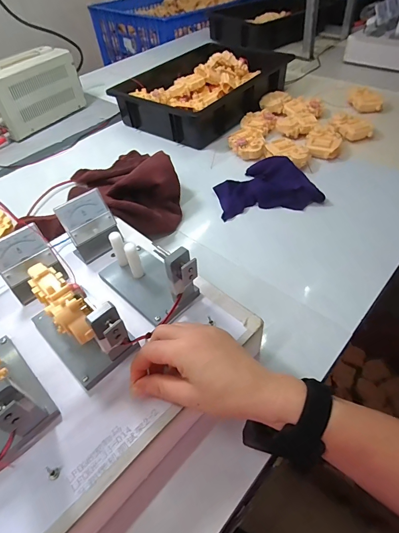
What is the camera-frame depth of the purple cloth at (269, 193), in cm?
62.2
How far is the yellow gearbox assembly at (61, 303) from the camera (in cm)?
32.1
